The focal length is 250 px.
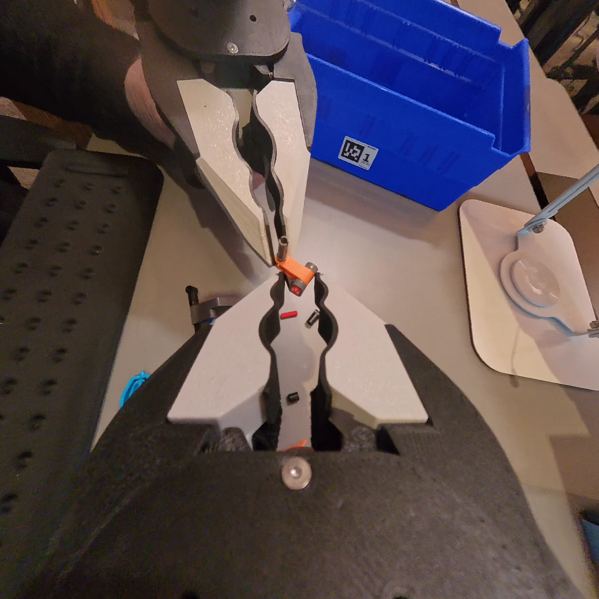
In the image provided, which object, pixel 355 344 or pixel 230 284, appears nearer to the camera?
pixel 355 344

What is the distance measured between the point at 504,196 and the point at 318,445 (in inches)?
16.27

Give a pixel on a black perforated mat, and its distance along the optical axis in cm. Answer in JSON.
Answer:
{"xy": [64, 291], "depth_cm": 19.6}

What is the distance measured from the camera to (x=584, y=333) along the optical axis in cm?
27.7

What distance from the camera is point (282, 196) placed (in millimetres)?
138

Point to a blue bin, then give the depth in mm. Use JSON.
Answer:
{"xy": [421, 113], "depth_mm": 228}

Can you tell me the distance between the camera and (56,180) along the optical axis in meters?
0.23

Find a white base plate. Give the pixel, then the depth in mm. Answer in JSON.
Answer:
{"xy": [519, 291], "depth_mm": 289}

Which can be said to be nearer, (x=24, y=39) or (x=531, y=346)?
(x=24, y=39)

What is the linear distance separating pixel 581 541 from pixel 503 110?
16.89 inches

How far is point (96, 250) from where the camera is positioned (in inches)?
8.34

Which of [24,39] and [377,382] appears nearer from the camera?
[377,382]

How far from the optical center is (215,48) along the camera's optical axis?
5.11 inches

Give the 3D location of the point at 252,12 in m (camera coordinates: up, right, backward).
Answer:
(0.156, -0.026, -0.137)

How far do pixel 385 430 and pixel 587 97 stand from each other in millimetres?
2900

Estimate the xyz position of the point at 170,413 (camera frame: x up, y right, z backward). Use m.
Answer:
(-0.029, -0.033, -0.064)

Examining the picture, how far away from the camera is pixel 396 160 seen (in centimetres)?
28.1

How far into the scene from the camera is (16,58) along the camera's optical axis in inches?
8.03

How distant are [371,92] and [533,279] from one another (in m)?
0.28

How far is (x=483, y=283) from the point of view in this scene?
0.29 metres
